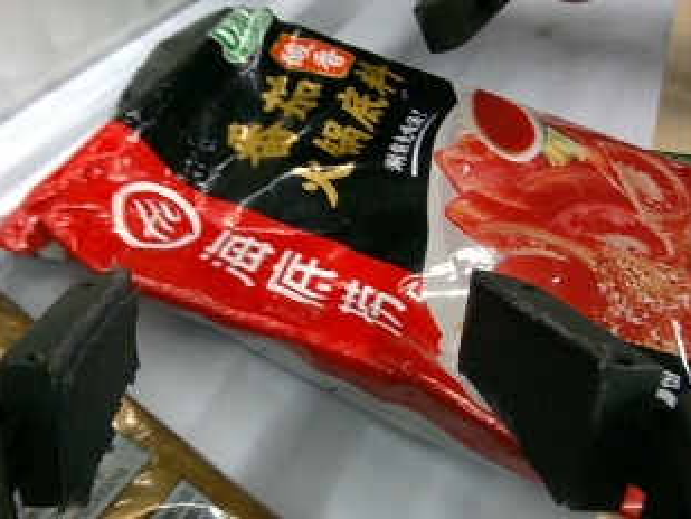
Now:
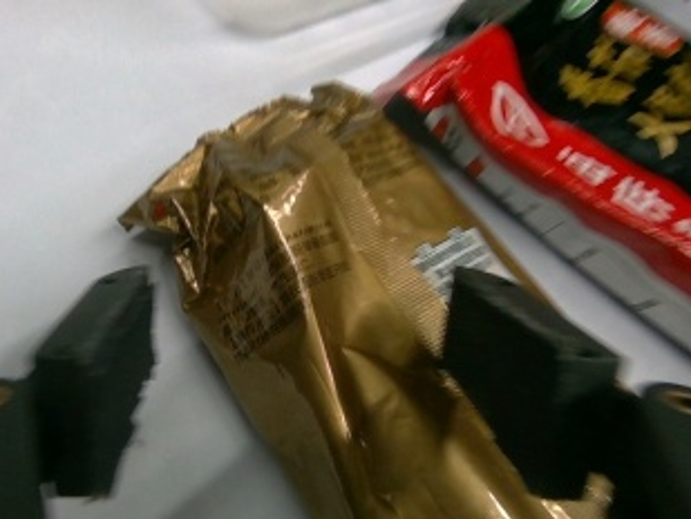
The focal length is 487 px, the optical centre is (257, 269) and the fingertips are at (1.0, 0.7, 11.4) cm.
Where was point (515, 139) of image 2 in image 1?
[150, 248]
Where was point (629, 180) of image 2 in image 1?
[287, 255]
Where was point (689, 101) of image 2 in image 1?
[358, 130]
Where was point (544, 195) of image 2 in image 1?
[188, 308]
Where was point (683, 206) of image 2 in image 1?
[347, 269]
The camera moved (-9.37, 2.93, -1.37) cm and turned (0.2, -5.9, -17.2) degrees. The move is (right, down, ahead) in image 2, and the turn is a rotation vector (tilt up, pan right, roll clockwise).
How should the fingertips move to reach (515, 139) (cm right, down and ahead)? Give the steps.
Same point in image 1: (150, 248)
Lens distortion: small
With the camera's turn undone = (150, 248) rotated by (-0.2, 5.9, 17.2) degrees = (211, 227)
Shift in x = 211 - 515 = -304 px
Pixels from centre = 211 - 257 = -46 px
Depth = (focal length * move right - pixels from centre * move ahead) / shift = (487 * (-9.37) - (-46) * (-1.37)) / (-304) = (-4563.19 - 63.02) / (-304) = -4626.21 / (-304) = 15.2 cm
Right of the camera = (x - centre x) * depth / focal length = (515 - 257) * 15.2 / 487 = 8.1 cm
Down from the camera = (y - centre y) * depth / focal length = (139 - 269) * 15.2 / 487 = -4.1 cm
From the fingertips = (right, down, depth) - fingertips = (8.1, -4.1, 15.2) - (1.0, 0.7, 11.4) = (7.1, -4.8, 3.8) cm
Between the fingers? no
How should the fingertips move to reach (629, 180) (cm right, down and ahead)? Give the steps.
Same point in image 1: (287, 255)
Lens distortion: small
With the camera's turn undone = (287, 255) rotated by (-0.2, 5.9, 17.2) degrees = (340, 274)
Shift in x = 340 - 629 = -289 px
Pixels from centre = 340 - 257 = 83 px
Depth = (focal length * move right - pixels from centre * move ahead) / shift = (487 * (-9.37) - 83 * (-1.37)) / (-289) = (-4563.19 - (-113.71)) / (-289) = -4449.48 / (-289) = 15.4 cm
Right of the camera = (x - centre x) * depth / focal length = (629 - 257) * 15.4 / 487 = 11.8 cm
Down from the camera = (y - centre y) * depth / focal length = (180 - 269) * 15.4 / 487 = -2.8 cm
From the fingertips = (right, down, depth) - fingertips = (11.8, -2.8, 15.4) - (1.0, 0.7, 11.4) = (10.8, -3.5, 4.0) cm
Between the fingers? no
